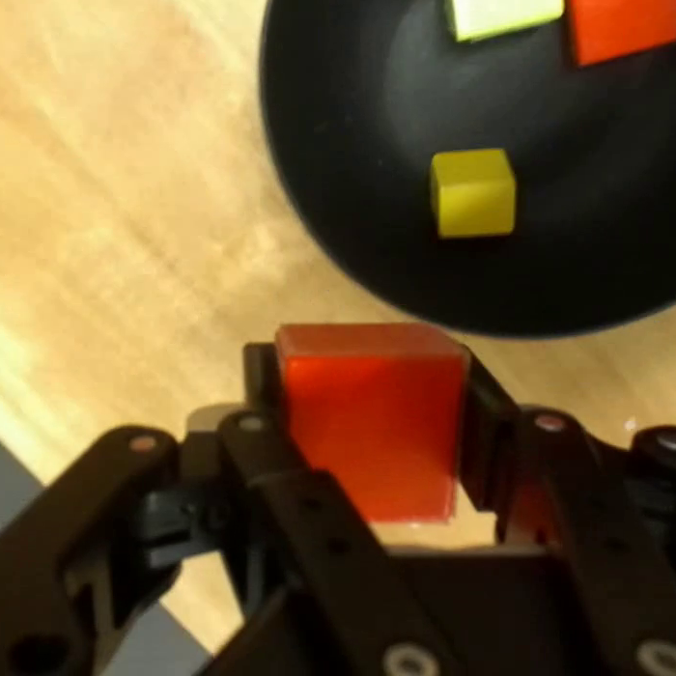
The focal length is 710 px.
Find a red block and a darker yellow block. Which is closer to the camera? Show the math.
Red block: at (625, 18), depth ≈ 24.1 cm
Darker yellow block: at (474, 195), depth ≈ 26.6 cm
Compare the depths: 24.1 < 26.6
Answer: red block
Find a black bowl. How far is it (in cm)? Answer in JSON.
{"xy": [353, 174], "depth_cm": 27.4}
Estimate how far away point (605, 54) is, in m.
0.246
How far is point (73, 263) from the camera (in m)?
0.335
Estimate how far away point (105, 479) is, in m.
0.107
